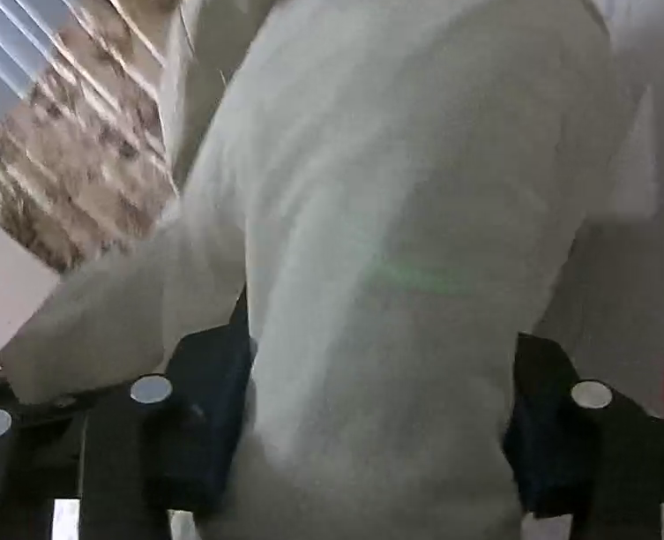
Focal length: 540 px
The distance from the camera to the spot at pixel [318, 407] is 8.4 centimeters.
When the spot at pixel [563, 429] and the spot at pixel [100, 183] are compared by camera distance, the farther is the spot at pixel [100, 183].
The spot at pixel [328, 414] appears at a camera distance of 8.3 centimeters.
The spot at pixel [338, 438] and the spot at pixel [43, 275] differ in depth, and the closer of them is the spot at pixel [338, 438].
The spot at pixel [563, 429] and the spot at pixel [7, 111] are 160.0 centimeters apart.
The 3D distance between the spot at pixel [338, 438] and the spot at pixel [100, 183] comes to 157.0 centimeters.
